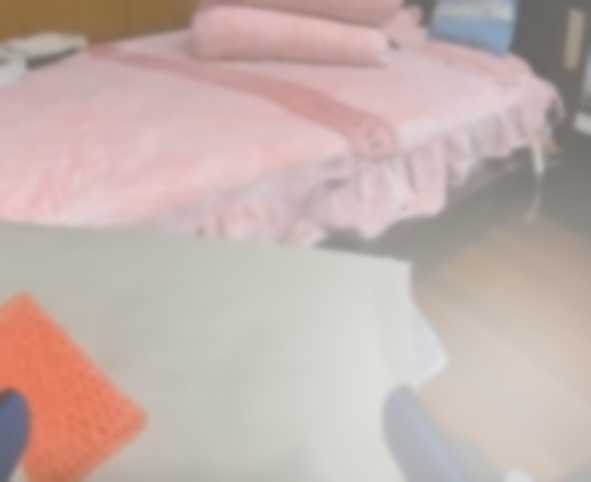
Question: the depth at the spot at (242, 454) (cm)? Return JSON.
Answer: {"answer_cm": 19.5}

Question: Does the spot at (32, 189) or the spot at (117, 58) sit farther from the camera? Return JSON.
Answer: {"answer": "spot at (117, 58)"}

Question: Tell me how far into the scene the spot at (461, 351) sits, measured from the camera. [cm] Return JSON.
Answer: {"answer_cm": 94.3}

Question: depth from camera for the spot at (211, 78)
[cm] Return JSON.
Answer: {"answer_cm": 101.5}

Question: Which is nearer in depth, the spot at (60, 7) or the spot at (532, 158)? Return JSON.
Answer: {"answer": "spot at (532, 158)"}

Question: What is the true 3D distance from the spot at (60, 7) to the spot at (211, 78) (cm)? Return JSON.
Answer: {"answer_cm": 229.3}

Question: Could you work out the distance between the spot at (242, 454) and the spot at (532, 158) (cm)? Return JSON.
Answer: {"answer_cm": 144.8}

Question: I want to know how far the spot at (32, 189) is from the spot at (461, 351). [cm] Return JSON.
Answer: {"answer_cm": 91.2}

